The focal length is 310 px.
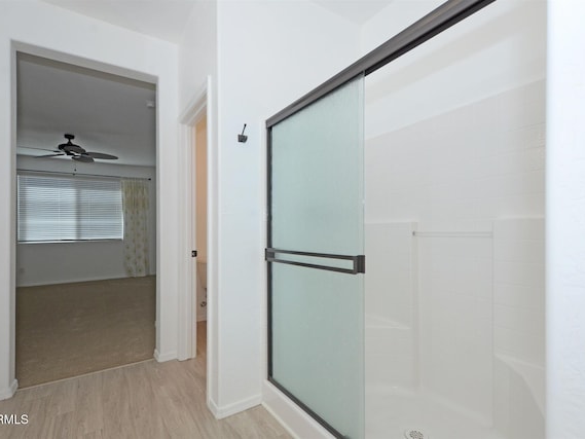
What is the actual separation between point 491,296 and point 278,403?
4.36 feet

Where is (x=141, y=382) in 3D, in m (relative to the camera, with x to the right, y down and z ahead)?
(-1.10, 1.19, 2.24)

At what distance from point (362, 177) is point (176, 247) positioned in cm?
192

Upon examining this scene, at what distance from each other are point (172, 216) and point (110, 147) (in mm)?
4012

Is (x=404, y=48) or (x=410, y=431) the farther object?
(x=410, y=431)

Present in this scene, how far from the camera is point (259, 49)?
6.69 ft

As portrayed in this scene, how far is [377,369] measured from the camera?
2013mm

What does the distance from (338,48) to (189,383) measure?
2773 millimetres

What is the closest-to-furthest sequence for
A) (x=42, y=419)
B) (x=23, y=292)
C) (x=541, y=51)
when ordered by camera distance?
(x=541, y=51), (x=42, y=419), (x=23, y=292)

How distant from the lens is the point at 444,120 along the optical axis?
1.90 meters

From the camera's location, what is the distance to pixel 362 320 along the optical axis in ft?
4.51

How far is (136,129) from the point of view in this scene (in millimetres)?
4679

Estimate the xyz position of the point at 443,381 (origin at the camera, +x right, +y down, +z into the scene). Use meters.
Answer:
(0.87, 0.93, 1.82)

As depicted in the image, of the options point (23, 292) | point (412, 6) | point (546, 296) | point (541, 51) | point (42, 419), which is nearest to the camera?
point (546, 296)

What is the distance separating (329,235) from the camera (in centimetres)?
155

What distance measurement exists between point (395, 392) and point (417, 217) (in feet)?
3.56

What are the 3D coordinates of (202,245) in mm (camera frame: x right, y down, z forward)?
(-1144, 324, 3906)

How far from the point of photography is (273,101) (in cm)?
210

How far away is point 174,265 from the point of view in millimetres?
2669

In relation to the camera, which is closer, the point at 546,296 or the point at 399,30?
the point at 546,296

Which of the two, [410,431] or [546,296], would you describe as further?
[410,431]

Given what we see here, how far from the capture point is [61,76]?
305 cm

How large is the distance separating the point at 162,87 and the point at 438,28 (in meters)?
2.33
